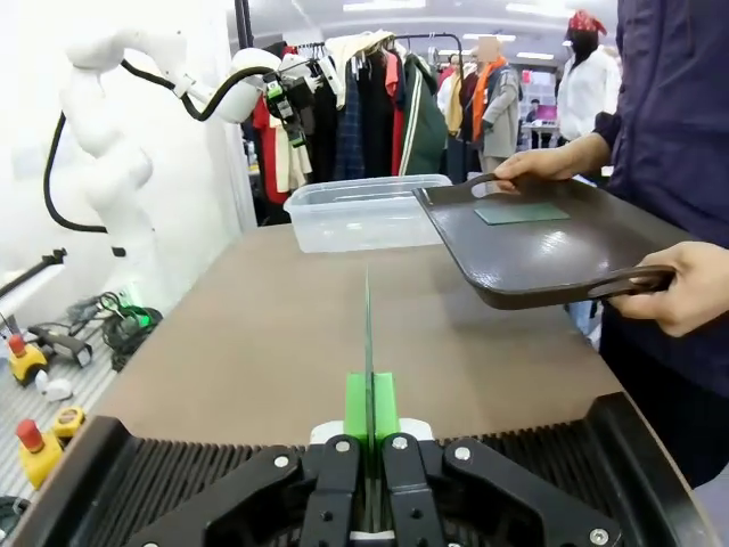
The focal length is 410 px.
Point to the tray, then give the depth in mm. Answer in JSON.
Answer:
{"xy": [546, 252], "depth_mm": 419}

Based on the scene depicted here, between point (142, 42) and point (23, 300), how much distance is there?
0.756 m

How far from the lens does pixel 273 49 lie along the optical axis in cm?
181.5

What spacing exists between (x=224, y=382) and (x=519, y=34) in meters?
5.901

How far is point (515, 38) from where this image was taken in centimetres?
473.5

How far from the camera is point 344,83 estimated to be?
170.3 centimetres

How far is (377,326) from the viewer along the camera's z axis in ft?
1.736

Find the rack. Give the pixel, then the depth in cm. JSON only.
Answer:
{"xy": [124, 492], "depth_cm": 27.5}

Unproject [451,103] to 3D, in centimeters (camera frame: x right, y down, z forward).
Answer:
(72.5, -152.0, 321.5)

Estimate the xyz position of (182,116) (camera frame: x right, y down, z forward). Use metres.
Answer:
(-0.846, -0.763, 1.661)

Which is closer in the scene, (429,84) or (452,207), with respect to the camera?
(452,207)

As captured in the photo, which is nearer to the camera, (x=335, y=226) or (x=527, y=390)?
(x=527, y=390)

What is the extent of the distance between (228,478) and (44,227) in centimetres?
224.8

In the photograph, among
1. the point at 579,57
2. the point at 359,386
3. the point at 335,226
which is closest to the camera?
the point at 359,386

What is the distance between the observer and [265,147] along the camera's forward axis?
2.003m

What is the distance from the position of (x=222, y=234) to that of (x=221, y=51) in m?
0.979

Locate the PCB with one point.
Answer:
[369,329]

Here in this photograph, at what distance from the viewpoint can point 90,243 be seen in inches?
70.06

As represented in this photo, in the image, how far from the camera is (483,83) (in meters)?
2.800

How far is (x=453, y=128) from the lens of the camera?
10.521ft
